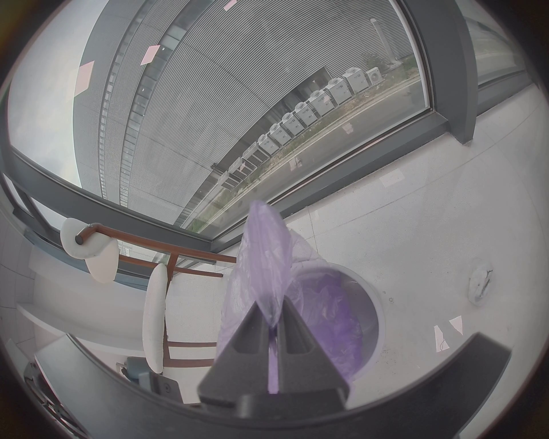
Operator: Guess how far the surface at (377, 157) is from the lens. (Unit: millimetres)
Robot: 415
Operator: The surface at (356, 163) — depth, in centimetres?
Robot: 46.7
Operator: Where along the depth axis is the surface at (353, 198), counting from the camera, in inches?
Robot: 19.2
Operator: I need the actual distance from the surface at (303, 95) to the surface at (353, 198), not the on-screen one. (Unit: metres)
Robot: 0.366
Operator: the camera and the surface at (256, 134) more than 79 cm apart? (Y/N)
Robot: N
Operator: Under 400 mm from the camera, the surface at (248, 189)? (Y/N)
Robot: N
